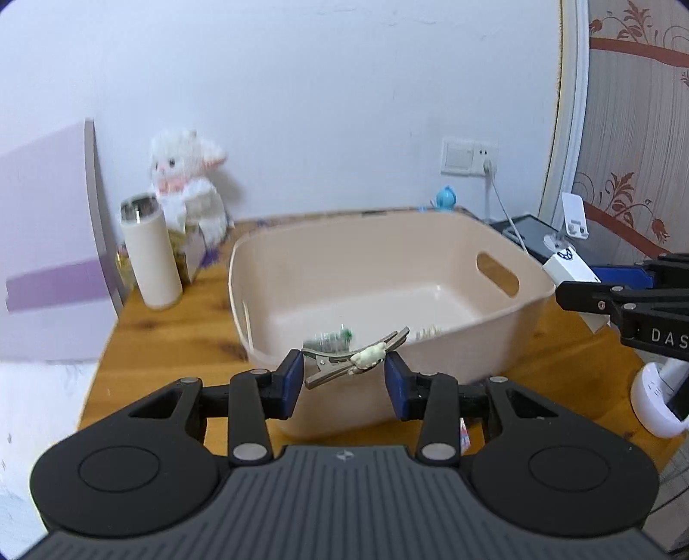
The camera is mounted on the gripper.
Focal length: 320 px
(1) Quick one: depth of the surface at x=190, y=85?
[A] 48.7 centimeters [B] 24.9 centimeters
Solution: [A] 48.7 centimeters
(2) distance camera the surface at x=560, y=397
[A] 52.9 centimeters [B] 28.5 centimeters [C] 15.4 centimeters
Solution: [B] 28.5 centimeters
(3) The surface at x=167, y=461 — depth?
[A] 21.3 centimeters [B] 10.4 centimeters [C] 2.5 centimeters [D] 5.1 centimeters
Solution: [D] 5.1 centimeters
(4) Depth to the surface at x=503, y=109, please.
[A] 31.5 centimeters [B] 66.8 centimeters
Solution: [B] 66.8 centimeters
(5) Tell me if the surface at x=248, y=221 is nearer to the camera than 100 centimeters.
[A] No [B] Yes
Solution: [B] Yes
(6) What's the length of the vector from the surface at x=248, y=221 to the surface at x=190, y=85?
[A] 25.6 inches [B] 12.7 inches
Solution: [B] 12.7 inches
